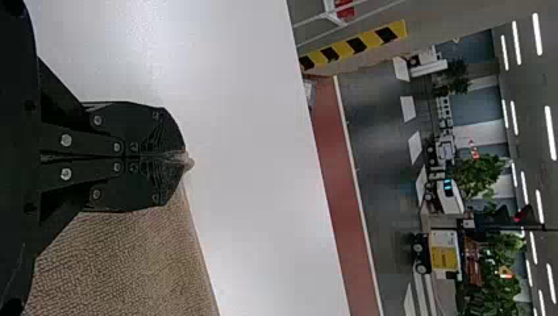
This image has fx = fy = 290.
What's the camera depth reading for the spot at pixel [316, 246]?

41 centimeters.

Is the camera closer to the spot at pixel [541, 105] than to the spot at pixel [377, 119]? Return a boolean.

False

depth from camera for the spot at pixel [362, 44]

183 centimeters.

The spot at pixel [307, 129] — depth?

43 centimeters.

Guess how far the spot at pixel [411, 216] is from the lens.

530 centimeters.

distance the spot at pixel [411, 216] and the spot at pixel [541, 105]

475 centimeters.

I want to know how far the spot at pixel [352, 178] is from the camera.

297 centimeters.

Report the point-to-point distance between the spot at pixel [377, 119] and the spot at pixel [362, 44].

250 centimeters.

